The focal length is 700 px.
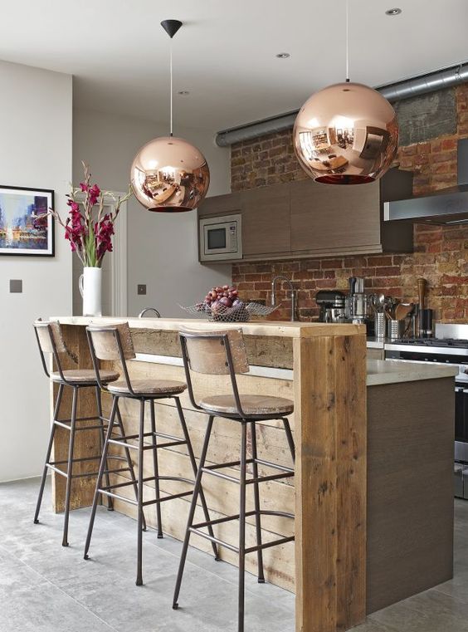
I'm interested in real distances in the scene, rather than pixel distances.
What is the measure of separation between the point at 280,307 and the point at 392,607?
3.80 metres

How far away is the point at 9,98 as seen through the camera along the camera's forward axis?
4750mm

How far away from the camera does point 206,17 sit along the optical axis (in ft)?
12.9

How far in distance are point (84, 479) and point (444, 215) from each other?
2768 millimetres

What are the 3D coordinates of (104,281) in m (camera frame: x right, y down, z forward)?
(-1.10, -0.30, 5.98)

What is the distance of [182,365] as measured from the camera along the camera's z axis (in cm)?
362

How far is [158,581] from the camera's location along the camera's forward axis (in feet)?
9.88

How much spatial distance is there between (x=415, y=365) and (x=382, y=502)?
0.59 m

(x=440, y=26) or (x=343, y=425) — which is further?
(x=440, y=26)

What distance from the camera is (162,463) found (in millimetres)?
3730

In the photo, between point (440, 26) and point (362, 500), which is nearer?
point (362, 500)

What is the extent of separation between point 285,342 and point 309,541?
85 cm

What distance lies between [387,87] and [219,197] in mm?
1816

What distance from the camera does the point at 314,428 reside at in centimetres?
250

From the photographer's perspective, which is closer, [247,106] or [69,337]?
[69,337]

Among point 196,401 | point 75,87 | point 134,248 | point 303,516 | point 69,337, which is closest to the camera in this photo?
point 303,516

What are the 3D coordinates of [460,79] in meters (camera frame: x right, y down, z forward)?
(1.53, -1.59, 4.73)

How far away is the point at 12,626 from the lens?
2.61m

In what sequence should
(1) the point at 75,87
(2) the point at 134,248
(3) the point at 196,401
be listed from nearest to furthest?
(3) the point at 196,401, (1) the point at 75,87, (2) the point at 134,248

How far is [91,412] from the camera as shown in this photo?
419cm

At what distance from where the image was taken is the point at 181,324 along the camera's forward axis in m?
3.00

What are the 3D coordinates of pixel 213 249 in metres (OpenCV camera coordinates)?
(-0.19, -0.61, 6.45)

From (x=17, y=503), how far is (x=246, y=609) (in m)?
1.99
